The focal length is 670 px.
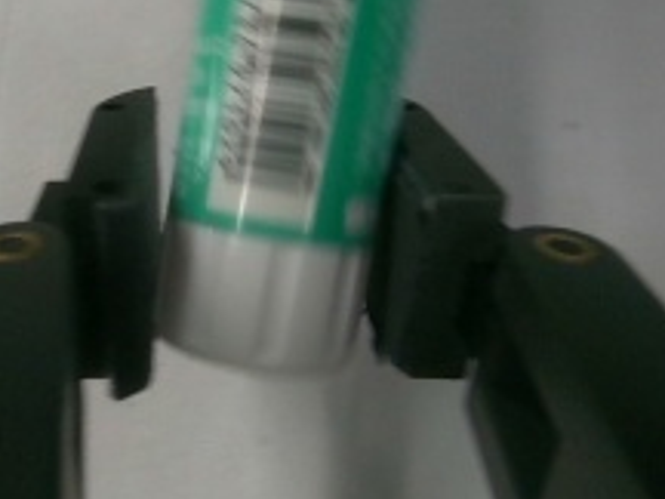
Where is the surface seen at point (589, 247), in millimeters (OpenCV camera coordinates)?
(29, 0, 83)

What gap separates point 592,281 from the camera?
0.253ft

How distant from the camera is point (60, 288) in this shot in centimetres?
6.5

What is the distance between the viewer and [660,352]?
0.068m

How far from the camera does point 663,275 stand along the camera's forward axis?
0.119m

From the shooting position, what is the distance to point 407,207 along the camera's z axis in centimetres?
8.6

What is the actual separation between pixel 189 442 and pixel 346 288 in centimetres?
6.4

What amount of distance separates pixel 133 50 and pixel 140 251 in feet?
0.273

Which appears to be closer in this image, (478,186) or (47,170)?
(478,186)

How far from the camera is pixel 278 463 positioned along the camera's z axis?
12.9cm

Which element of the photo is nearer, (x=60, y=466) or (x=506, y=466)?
(x=60, y=466)

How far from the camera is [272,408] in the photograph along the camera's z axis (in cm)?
13.0

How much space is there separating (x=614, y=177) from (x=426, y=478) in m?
0.061

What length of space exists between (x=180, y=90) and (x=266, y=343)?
7.8 centimetres

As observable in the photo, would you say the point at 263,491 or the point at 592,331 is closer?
the point at 592,331

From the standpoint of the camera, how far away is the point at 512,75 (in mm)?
127

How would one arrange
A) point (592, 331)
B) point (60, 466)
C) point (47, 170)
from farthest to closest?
point (47, 170) > point (592, 331) > point (60, 466)

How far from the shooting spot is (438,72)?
0.130 m

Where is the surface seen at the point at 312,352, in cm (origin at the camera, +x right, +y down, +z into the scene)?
(-0.3, 1.3, 8.6)

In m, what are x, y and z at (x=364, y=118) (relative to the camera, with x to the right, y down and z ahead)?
(0.004, -0.016, 0.081)

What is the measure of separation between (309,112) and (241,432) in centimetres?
7.5

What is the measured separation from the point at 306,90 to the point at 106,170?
0.028 meters

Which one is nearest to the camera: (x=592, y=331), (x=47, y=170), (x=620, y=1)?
(x=592, y=331)
